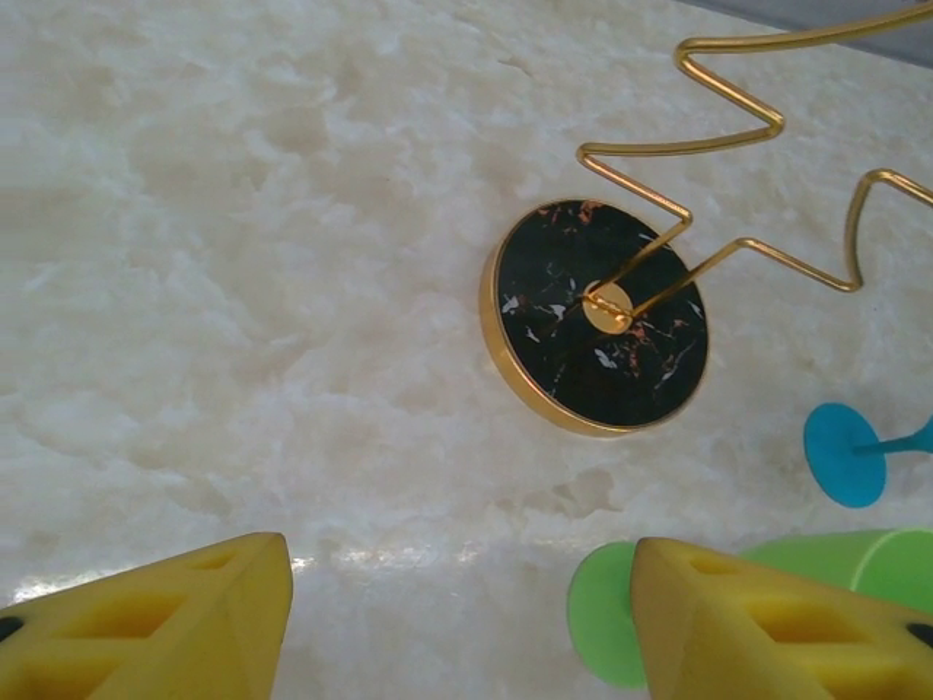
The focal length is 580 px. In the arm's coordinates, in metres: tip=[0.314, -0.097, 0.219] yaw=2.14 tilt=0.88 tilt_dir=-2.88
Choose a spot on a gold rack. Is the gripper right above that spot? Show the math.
Gold rack: at (798, 40)
Where the gripper would land: (310, 572)
Offset right in the picture ≈ 0.111 m
Offset up in the picture ≈ 0.157 m
Picture right, in the arm's axes = (cos(yaw), sin(yaw)) = (cos(2.14), sin(2.14)) = (-0.539, 0.842)
Picture up, in the arm's axes = (-sin(yaw), cos(yaw)) = (-0.842, -0.539)
Move = offset right × picture right + offset up × picture up = 0.111 × (-0.539, 0.842) + 0.157 × (-0.842, -0.539) = (-0.192, 0.009) m
New position = tip + move = (0.314, -0.097) + (-0.192, 0.009) = (0.122, -0.088) m
Distance to move = √((-0.192)² + 0.009²) = 0.192 m
Lined up (within 0.02 m)? 0.192 ≥ 0.02, so no
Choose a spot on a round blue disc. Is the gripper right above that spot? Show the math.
Round blue disc: at (850, 477)
Where the gripper would land: (310, 572)
Offset right in the picture ≈ 0.362 m
Offset up in the picture ≈ 0.064 m
Picture right, in the arm's axes = (cos(yaw), sin(yaw)) = (cos(2.14), sin(2.14)) = (-0.539, 0.842)
Picture up, in the arm's axes = (-sin(yaw), cos(yaw)) = (-0.842, -0.539)
Move = offset right × picture right + offset up × picture up = 0.362 × (-0.539, 0.842) + 0.064 × (-0.842, -0.539) = (-0.249, 0.270) m
New position = tip + move = (0.314, -0.097) + (-0.249, 0.270) = (0.065, 0.173) m
Distance to move = √((-0.249)² + 0.270²) = 0.367 m
Lined up (within 0.02 m)? 0.367 ≥ 0.02, so no
